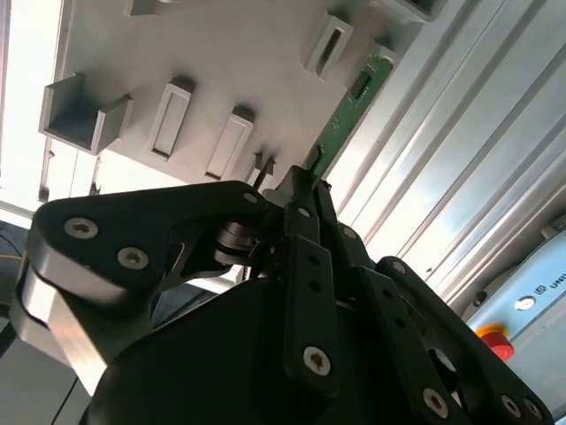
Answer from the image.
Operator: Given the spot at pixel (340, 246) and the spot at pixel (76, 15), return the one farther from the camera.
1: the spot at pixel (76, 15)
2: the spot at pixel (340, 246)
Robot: 1
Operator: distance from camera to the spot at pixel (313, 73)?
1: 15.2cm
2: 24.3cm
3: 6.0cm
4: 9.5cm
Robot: 2
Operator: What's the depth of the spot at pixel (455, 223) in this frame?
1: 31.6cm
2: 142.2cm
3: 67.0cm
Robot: 1
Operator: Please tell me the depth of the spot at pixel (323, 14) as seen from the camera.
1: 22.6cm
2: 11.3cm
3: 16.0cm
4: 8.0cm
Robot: 1
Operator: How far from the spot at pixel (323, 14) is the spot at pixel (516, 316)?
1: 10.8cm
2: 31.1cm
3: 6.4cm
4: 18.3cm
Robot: 2
